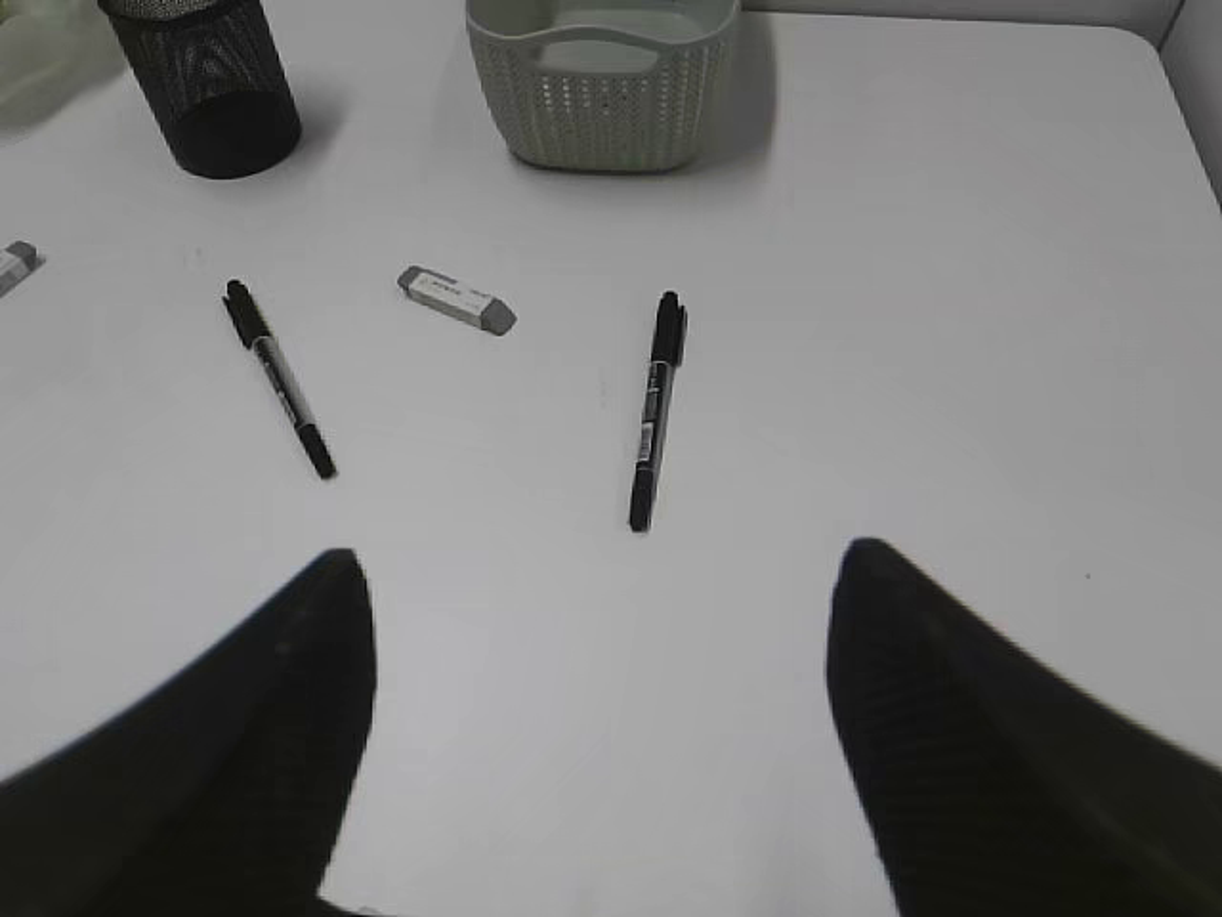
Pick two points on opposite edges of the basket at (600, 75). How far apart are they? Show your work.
Real size ≈ 13.0 cm
Edge pixels: (482, 86), (722, 86)
Size in the image = 722 - 482 = 240 px
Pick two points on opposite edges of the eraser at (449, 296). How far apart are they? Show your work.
Real size ≈ 6.6 cm
Edge pixels: (399, 275), (513, 324)
Size in the image = sqrt((513 - 399)^2 + (324 - 275)^2) = 124 px
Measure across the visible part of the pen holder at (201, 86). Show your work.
Real size ≈ 7.6 cm
Edge pixels: (148, 102), (274, 41)
Size in the image = sqrt((274 - 148)^2 + (102 - 41)^2) = 140 px
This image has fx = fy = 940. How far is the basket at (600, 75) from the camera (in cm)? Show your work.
Depth = focal length * real size / size in the image = 940 * 13.0 / 240 = 50.9 cm
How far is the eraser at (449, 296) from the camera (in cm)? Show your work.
Depth = focal length * real size / size in the image = 940 * 6.6 / 124 = 50.0 cm
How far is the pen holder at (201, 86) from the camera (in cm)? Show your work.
Depth = focal length * real size / size in the image = 940 * 7.6 / 140 = 51.0 cm
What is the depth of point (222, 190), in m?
0.546
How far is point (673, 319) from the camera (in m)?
0.464
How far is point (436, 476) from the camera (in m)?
0.421
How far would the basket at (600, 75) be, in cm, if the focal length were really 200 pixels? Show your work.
Depth = focal length * real size / size in the image = 200 * 13.0 / 240 = 10.8 cm
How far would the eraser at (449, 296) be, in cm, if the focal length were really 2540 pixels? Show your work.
Depth = focal length * real size / size in the image = 2540 * 6.6 / 124 = 135.2 cm
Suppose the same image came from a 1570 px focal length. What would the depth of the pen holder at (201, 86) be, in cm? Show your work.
Depth = focal length * real size / size in the image = 1570 * 7.6 / 140 = 85.2 cm
